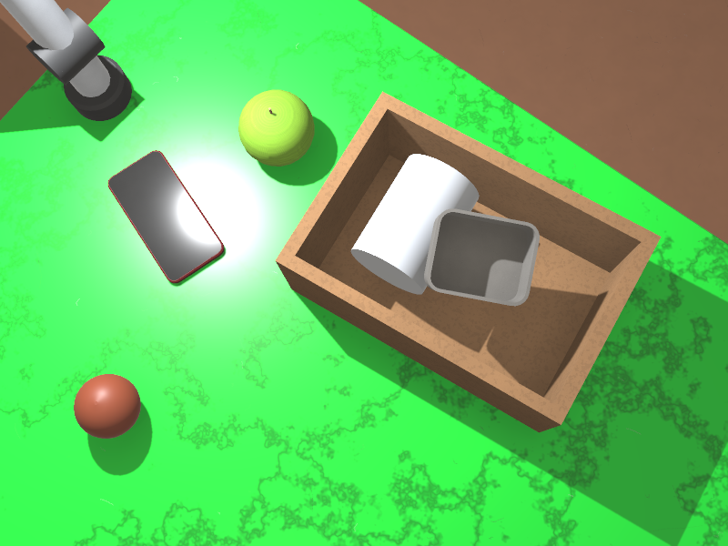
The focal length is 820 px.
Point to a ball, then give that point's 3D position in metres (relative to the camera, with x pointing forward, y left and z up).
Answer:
[106, 406], at (0.798, 0.252, -0.130)

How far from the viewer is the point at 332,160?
3.015 feet

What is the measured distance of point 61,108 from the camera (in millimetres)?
950

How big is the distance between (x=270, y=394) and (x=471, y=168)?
1.027 ft

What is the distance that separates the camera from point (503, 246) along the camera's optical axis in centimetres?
78.4

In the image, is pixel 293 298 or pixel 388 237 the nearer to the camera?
pixel 388 237

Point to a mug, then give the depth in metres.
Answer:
(411, 220), 0.784 metres

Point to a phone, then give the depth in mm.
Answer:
(166,217), 903 mm

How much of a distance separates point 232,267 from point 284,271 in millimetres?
116

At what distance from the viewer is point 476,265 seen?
30.87 inches

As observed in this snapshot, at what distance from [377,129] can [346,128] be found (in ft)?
0.418

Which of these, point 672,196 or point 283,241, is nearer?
point 283,241

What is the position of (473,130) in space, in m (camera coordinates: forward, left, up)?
(0.920, -0.124, 0.161)

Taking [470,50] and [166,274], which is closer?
[166,274]

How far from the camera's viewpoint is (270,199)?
0.911m

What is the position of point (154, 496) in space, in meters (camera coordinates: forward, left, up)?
(0.837, 0.215, -0.229)

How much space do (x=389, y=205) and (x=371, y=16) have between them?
28.7 cm

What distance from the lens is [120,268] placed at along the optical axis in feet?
2.949

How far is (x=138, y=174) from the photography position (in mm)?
917

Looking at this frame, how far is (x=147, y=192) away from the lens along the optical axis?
2.988 feet

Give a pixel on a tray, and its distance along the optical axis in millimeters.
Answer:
[481, 257], 784 millimeters
